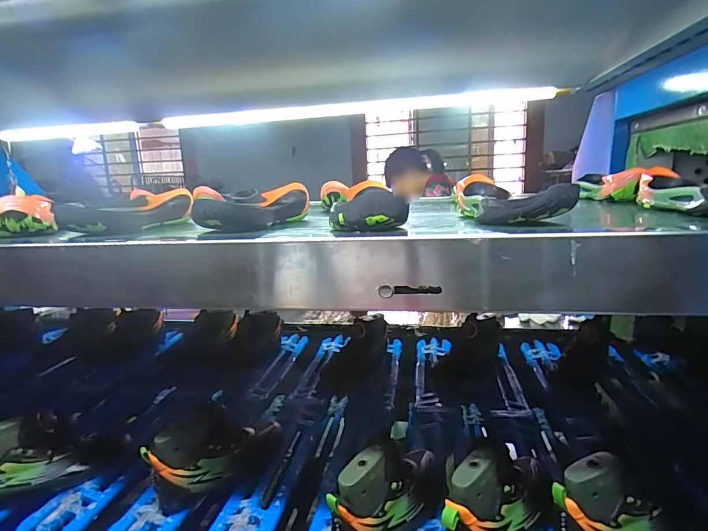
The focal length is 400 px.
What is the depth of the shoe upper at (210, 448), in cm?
66.3
